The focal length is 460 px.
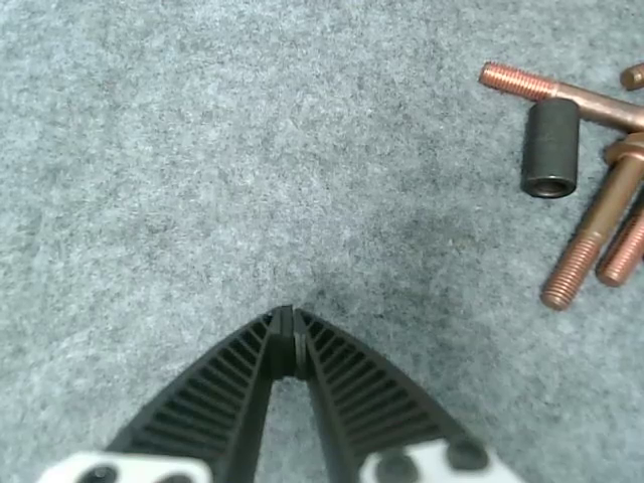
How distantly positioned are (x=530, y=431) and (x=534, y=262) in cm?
5.2

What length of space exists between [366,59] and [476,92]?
0.135ft

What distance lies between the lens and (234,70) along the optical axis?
164 millimetres

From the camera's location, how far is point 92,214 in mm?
149

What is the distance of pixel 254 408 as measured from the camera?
9.4 cm

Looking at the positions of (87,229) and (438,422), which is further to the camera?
(87,229)

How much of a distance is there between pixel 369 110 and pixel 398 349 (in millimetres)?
83

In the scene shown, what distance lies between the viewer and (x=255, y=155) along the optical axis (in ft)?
0.512

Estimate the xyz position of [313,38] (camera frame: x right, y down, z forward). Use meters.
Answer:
(0.000, -0.073, 0.169)

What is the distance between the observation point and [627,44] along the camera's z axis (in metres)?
0.172

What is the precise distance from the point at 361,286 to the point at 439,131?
0.062 meters

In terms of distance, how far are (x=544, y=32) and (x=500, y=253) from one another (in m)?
0.088

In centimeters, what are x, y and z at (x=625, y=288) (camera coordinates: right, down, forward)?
(10.1, 1.7, 14.8)

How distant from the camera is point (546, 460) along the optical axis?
5.37 inches

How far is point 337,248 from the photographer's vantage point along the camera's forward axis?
14.9 centimetres

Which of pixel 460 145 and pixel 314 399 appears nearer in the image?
pixel 314 399

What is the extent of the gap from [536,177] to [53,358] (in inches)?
6.31

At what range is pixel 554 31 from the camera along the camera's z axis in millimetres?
172

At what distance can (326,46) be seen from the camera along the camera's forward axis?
16.8 centimetres

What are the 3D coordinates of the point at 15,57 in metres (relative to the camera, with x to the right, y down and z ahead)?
(-0.105, -0.063, 0.161)

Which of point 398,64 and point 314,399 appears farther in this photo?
point 398,64
